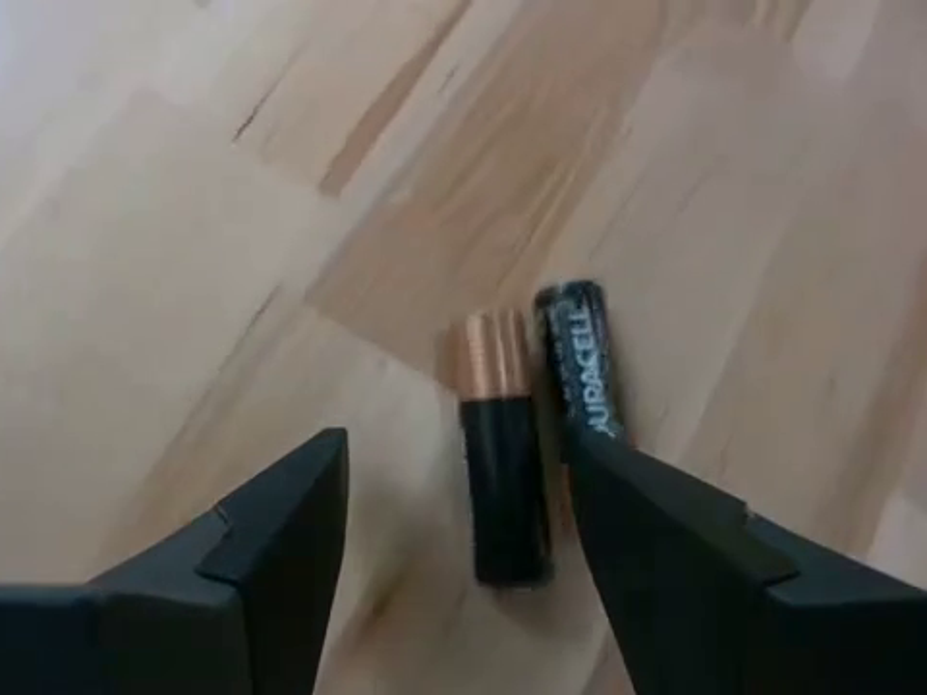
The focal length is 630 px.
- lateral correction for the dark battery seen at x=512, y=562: Right by 7 mm.
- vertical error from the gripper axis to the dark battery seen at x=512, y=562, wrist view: Down by 15 mm.
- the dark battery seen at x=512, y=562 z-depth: 107 mm.
